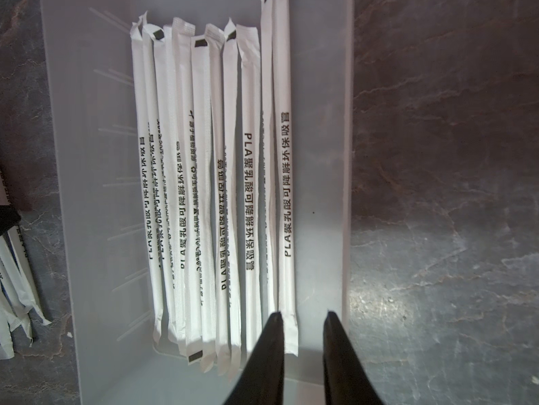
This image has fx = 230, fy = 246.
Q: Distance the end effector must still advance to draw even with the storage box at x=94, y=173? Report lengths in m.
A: 0.083 m.
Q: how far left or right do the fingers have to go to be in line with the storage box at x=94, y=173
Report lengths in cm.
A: Best guess: 14.3 cm to the left.
